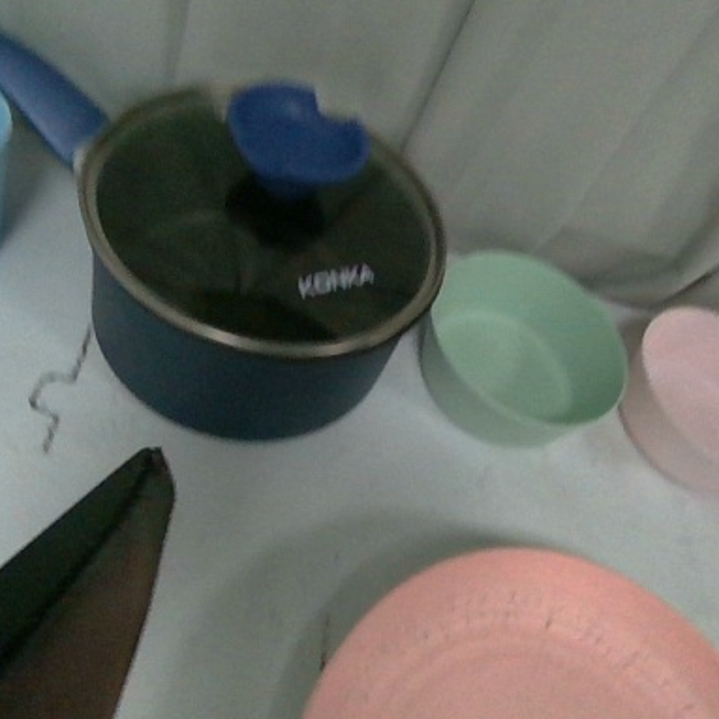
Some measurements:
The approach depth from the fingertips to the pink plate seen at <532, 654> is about 13.2 centimeters.
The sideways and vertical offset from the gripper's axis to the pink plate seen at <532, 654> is 6.3 centimeters right and 23.5 centimeters down.
